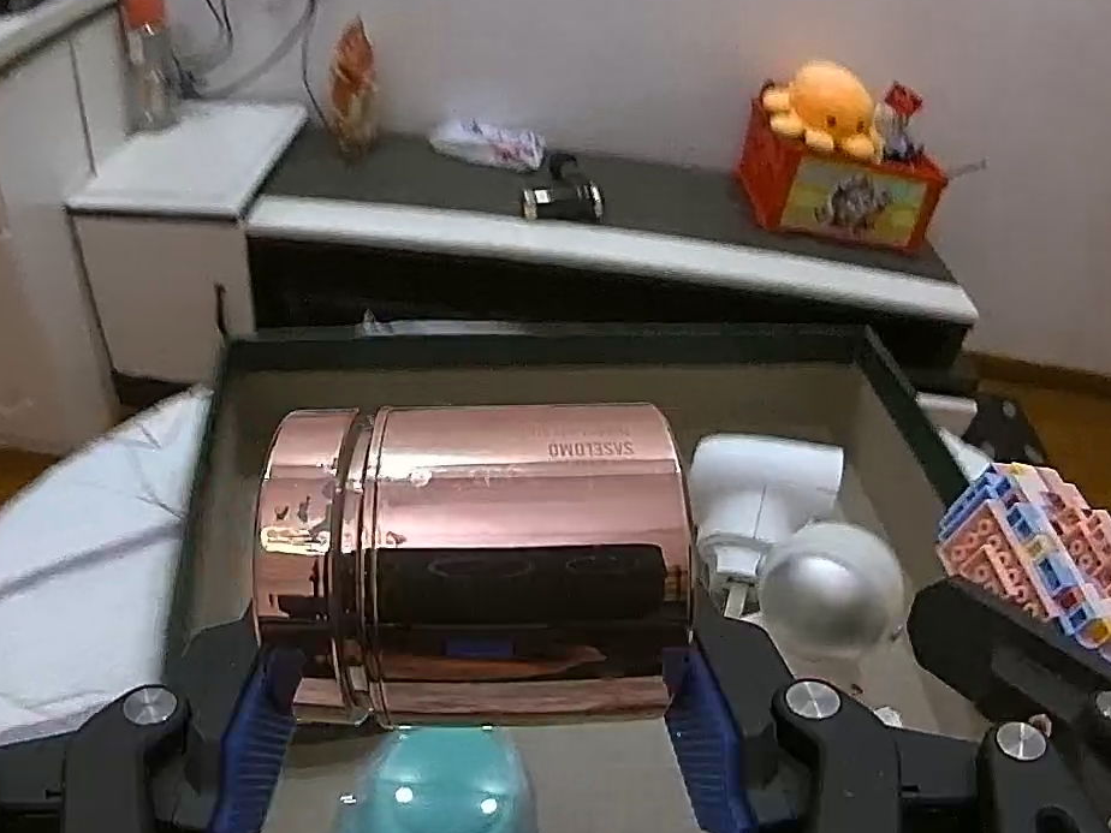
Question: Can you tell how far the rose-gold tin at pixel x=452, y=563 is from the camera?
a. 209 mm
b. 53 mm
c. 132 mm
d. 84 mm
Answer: d. 84 mm

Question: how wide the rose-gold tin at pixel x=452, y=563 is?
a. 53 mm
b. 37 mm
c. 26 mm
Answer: a. 53 mm

